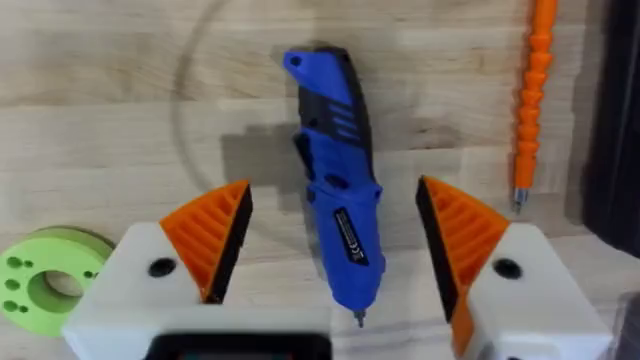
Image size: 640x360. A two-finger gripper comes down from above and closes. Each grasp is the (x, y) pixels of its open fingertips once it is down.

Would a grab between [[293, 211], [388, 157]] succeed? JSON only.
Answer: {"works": true}

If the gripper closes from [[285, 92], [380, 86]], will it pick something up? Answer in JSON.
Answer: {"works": false, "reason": "off_balance"}

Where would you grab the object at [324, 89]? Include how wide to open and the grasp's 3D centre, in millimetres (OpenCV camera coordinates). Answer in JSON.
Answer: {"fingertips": [[292, 192], [387, 170]], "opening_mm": 75, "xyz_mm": [12, 5, 279]}

